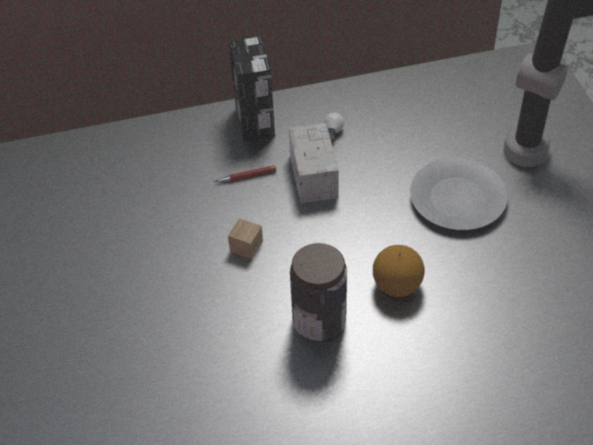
- How far do you reckon the box @ (252, 88) is from the plate @ (459, 193) in metres?
- 0.41 m
- Depth estimate for the marker @ (248, 173), please. Give it in metres.
- 1.73 m
- How far does the box @ (252, 88) lie from the point of view of this shot in metres?
- 1.71 m
